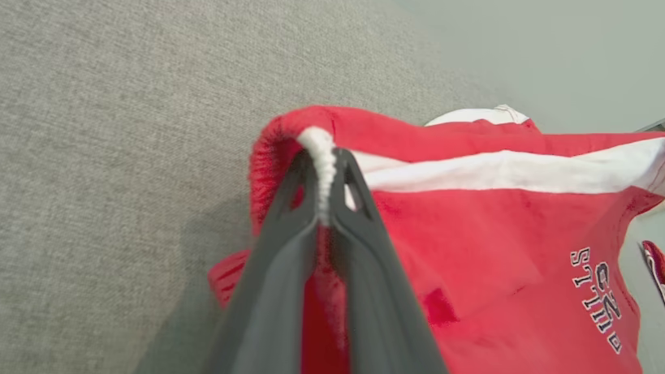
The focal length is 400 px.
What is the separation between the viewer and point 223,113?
0.524ft

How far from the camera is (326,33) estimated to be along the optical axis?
0.235m

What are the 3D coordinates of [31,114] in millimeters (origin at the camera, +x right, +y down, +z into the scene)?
(-92, -22, 113)

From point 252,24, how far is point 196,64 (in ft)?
0.158

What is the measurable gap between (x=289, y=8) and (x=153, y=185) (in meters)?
0.143

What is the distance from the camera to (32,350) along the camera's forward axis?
98mm

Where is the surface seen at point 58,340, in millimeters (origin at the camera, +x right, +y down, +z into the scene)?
(-71, 40, 102)

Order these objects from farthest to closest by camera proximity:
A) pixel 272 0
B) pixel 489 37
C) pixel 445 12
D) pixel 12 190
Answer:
pixel 489 37, pixel 445 12, pixel 272 0, pixel 12 190

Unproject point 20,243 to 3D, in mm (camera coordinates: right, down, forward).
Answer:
(-83, 16, 102)

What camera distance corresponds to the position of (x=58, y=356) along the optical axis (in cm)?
10.1

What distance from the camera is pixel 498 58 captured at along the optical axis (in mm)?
818

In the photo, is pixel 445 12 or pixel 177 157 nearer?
pixel 177 157

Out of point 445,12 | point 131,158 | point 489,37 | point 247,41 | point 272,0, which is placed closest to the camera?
point 131,158

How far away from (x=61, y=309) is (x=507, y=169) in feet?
0.625

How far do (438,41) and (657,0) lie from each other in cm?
62.8

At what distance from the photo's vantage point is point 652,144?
0.820 ft

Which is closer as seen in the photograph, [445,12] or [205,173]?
[205,173]

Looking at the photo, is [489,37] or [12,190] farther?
[489,37]

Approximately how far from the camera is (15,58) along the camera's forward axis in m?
0.115

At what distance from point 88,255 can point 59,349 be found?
0.081 ft

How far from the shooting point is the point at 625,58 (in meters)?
0.838

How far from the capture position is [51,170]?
112 millimetres

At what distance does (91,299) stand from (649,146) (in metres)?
0.303
